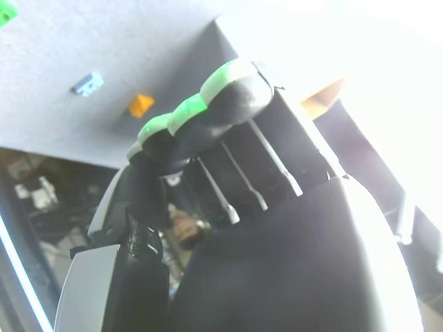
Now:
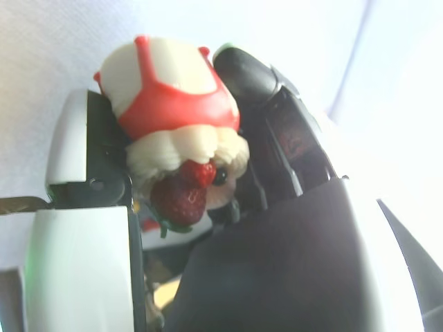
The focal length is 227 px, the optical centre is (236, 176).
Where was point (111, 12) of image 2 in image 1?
out of view
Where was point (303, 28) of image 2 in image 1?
out of view
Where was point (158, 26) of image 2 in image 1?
out of view
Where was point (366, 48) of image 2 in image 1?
out of view
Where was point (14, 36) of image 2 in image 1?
out of view
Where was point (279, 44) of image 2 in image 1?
out of view
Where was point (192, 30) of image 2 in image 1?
out of view
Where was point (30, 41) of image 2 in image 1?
out of view
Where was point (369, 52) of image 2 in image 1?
out of view
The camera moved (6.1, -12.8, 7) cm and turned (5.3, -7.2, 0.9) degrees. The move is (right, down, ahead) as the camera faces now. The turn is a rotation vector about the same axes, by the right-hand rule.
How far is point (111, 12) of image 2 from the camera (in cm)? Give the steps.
In image 1: out of view, so can't triangulate
Depth ≈ 13.4 cm
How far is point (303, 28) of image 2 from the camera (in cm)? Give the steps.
In image 1: out of view, so can't triangulate
Depth ≈ 23.6 cm
